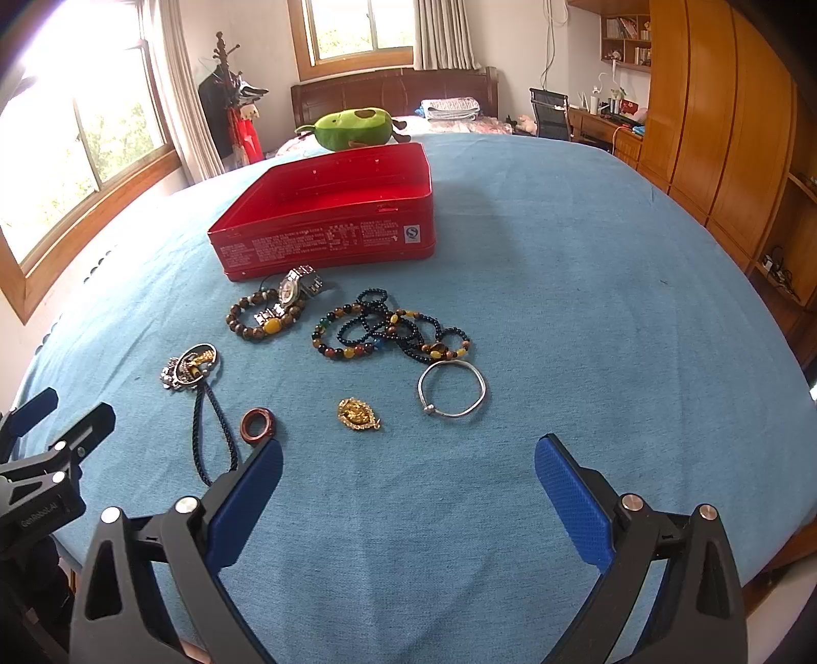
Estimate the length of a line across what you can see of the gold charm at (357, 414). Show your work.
Physical size ≈ 3.3 cm
Opposite edges: (338, 405), (380, 426)
Size in the image = √((380 - 338)² + (426 - 405)²) = 47 px
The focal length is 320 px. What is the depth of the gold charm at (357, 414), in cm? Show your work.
Distance from the camera = focal length · physical size / size in the image = 320 · 3.3 / 47 = 22.5 cm
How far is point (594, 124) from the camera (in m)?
1.68
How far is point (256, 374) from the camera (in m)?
0.24
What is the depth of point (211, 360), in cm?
24.9
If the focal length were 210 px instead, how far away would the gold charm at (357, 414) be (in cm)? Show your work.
Distance from the camera = focal length · physical size / size in the image = 210 · 3.3 / 47 = 14.7 cm
